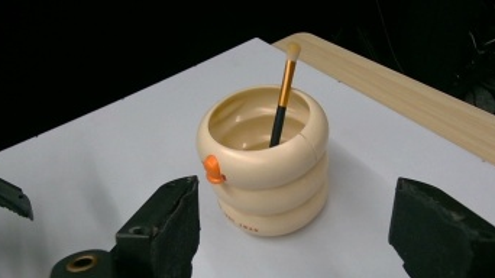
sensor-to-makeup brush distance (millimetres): 247
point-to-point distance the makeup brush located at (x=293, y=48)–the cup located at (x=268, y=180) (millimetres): 108
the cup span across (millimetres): 98
